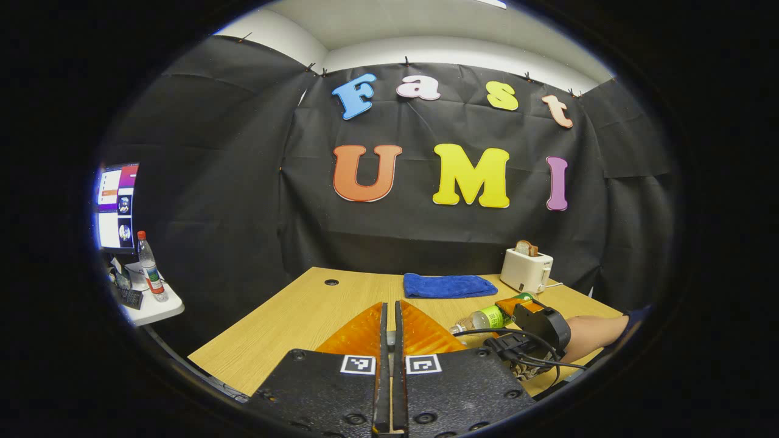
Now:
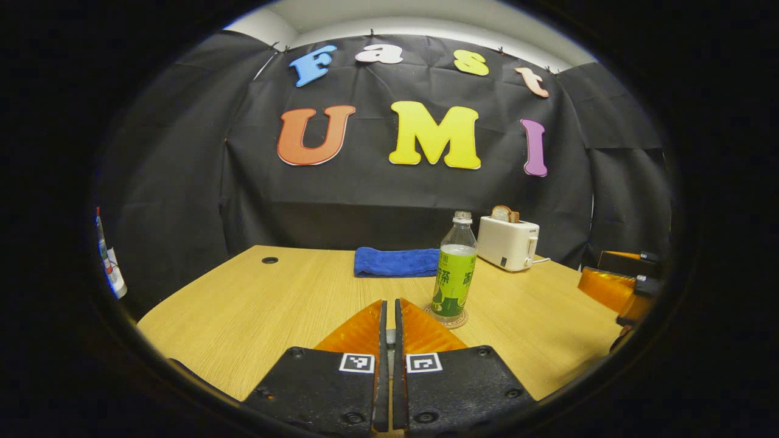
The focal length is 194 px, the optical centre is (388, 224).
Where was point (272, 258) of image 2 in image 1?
[333, 280]
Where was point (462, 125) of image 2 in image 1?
[495, 167]
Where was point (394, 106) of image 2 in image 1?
[437, 148]
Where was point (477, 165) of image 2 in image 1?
[506, 204]
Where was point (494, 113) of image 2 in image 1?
[523, 151]
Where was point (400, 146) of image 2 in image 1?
[442, 188]
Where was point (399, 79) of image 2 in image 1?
[439, 119]
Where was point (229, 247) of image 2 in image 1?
[286, 268]
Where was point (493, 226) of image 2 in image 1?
[516, 258]
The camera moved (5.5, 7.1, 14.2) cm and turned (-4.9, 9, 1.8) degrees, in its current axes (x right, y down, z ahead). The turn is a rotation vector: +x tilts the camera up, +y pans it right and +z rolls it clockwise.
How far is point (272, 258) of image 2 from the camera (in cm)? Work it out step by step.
Match in image 1: (333, 280)
Lens distortion: too large to triangulate
Depth by eye: about 53.9 cm
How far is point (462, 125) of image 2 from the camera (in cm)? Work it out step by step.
Match in image 1: (495, 167)
Lens distortion: too large to triangulate
Depth by eye: about 62.5 cm
